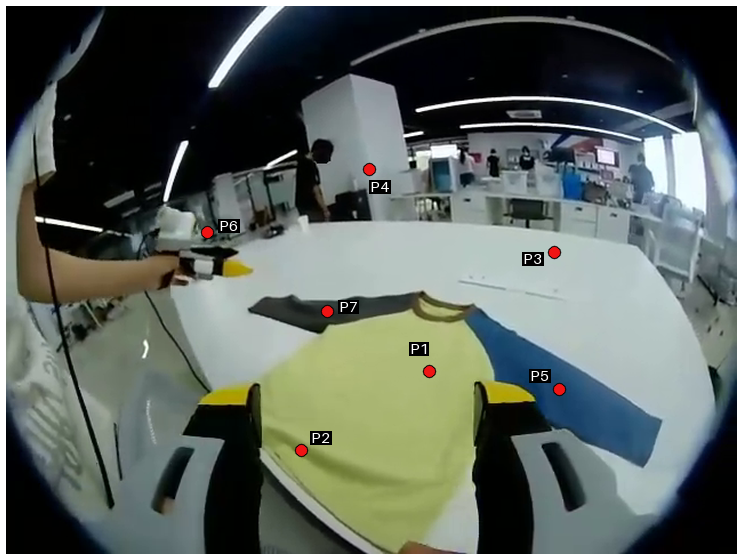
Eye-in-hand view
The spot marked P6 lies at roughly 533 centimeters from the camera.
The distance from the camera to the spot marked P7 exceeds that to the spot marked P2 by 32 centimeters.
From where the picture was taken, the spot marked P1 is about 34 centimeters away.
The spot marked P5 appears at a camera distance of 23 centimeters.
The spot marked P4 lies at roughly 284 centimeters from the camera.
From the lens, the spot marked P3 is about 64 centimeters away.
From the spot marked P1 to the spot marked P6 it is 674 centimeters.
